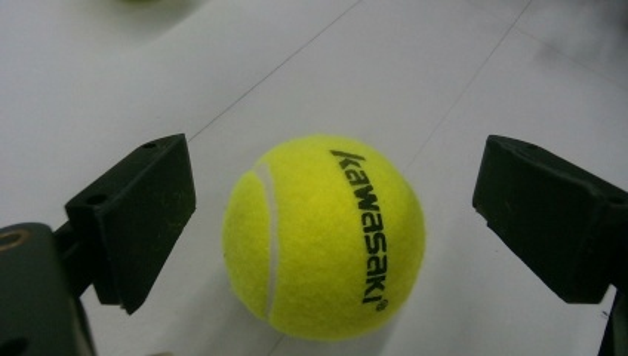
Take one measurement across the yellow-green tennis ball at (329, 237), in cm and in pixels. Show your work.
Physical size ~ 6.1 cm
Endpoints: (222, 237), (424, 237)
Size in the image = 424 - 222 = 202 px
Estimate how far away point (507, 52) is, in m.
0.215
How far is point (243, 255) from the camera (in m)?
0.090
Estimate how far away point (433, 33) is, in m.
0.214
